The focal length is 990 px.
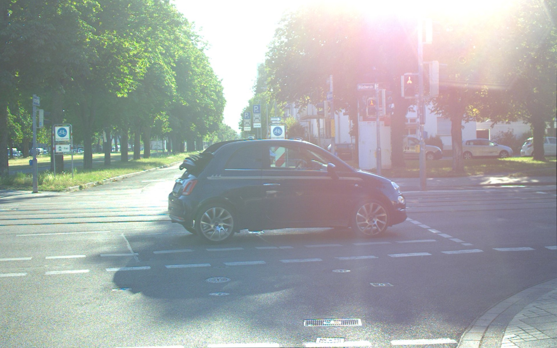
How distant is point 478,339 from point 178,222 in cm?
665

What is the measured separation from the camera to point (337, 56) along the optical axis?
44.3 metres

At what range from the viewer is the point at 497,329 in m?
8.15

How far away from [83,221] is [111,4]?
28.6 m

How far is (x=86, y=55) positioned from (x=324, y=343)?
99.2 ft

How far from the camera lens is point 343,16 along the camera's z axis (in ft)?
143

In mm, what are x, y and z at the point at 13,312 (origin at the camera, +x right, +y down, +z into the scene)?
(-2428, 1303, 9166)

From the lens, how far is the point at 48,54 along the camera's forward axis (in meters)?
36.7

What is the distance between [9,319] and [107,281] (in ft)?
7.59

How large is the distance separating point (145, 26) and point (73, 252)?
118 feet

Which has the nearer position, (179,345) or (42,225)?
(179,345)

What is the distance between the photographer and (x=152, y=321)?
8678mm

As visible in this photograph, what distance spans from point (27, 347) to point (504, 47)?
2691 cm

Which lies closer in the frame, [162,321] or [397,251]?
[162,321]

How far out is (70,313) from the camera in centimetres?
905

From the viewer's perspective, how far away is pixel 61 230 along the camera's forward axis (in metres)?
16.6

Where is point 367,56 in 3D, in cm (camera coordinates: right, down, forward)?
(342, -428, 3759)

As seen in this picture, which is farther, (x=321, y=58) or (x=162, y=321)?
(x=321, y=58)

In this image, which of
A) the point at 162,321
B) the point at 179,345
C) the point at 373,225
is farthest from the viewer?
the point at 373,225

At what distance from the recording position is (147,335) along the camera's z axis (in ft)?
26.4

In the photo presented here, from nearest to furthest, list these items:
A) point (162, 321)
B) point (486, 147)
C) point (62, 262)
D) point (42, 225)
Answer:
point (162, 321) < point (62, 262) < point (42, 225) < point (486, 147)

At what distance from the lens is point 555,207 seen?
63.1 ft

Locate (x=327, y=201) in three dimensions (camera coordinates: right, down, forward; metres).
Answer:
(0.72, 0.45, 14.32)
